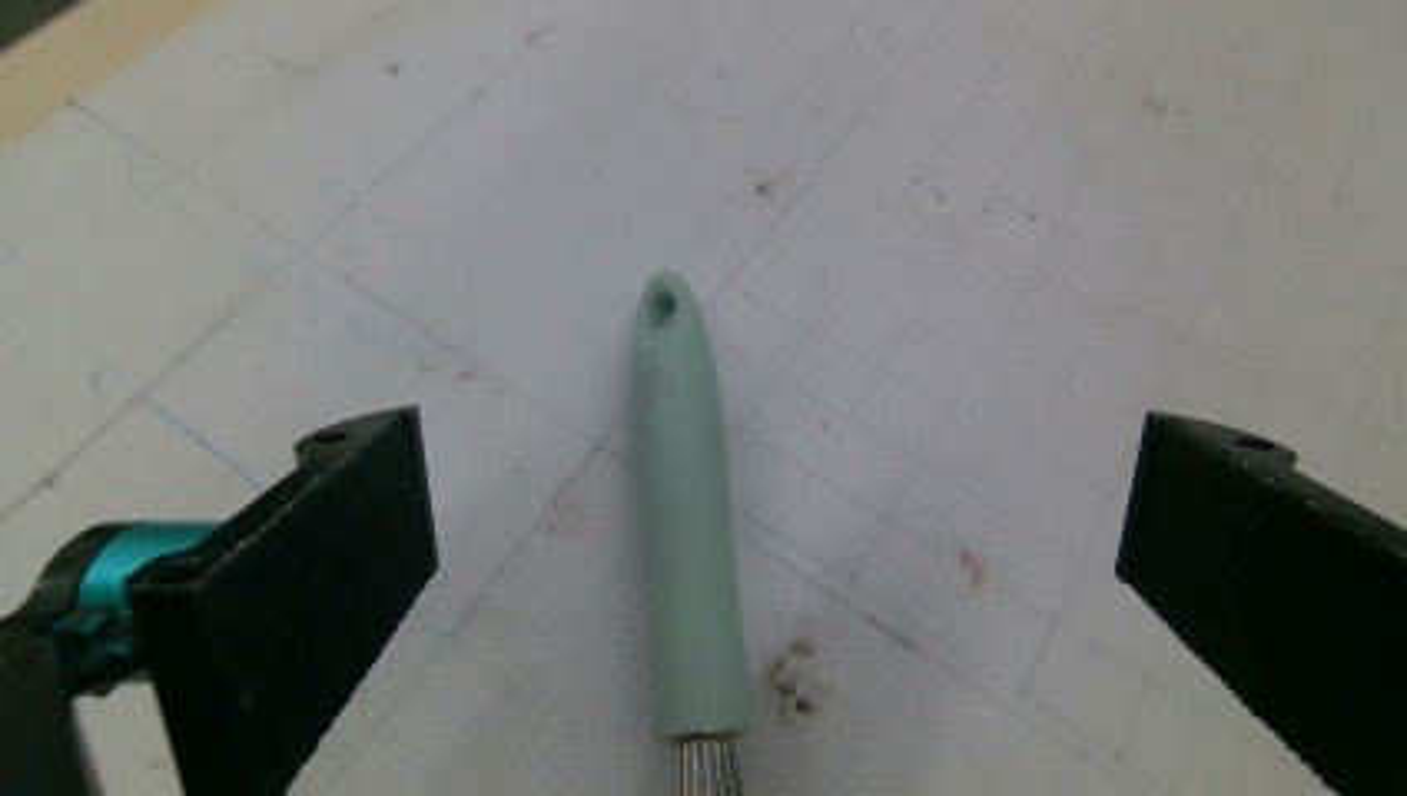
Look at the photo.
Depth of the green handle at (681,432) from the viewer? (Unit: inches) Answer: The green handle at (681,432) is at a depth of 7.4 in.
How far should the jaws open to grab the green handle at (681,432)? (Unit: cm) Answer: The real width of the green handle at (681,432) is roughly 2.2 cm.
